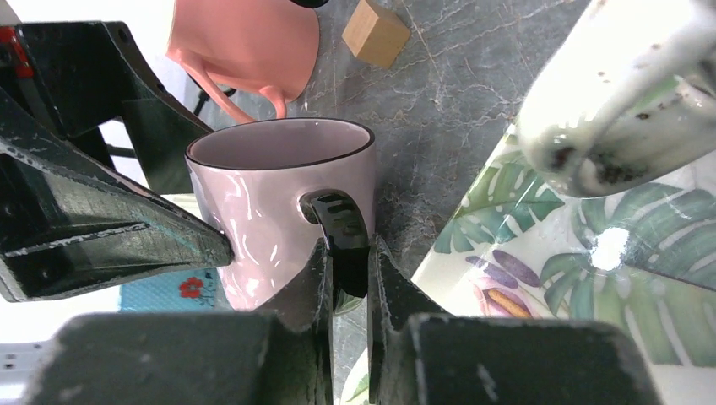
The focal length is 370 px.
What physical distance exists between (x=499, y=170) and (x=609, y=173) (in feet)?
0.188

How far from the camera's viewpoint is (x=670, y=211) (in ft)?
0.342

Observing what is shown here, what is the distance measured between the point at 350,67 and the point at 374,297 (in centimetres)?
20.2

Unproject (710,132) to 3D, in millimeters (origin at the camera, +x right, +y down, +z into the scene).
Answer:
(80, -16, 82)

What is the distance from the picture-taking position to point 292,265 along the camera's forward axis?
0.157 m

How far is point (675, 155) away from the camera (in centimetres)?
8.3

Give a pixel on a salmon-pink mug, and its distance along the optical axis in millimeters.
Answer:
(245, 42), 262 millimeters

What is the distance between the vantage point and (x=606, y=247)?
0.117 metres

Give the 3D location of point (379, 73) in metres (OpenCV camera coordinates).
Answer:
(0.014, -0.080, 0.225)

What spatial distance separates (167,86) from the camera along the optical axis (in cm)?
74.2

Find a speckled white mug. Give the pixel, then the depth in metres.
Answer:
(625, 93), 0.058 metres

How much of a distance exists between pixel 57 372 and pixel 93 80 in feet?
0.687

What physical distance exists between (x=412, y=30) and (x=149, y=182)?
0.596 ft

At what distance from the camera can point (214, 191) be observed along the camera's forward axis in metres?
0.147

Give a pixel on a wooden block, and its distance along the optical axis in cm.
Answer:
[376, 32], 19.6 cm

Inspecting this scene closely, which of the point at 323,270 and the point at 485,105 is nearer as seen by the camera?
the point at 323,270

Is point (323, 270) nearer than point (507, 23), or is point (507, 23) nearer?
point (323, 270)

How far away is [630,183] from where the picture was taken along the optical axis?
0.083 meters

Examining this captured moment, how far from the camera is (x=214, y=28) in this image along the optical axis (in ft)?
0.822

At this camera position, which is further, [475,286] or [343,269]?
[475,286]
